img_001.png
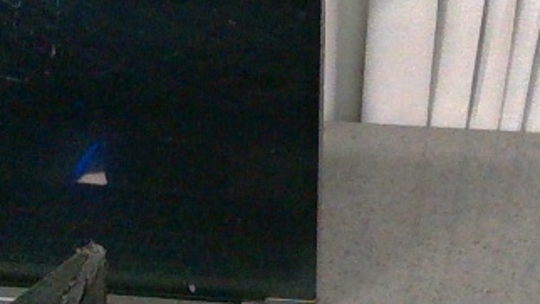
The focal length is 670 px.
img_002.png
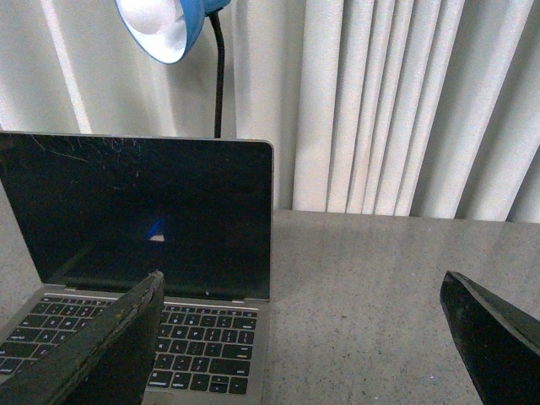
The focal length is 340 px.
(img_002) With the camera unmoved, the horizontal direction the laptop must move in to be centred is right.
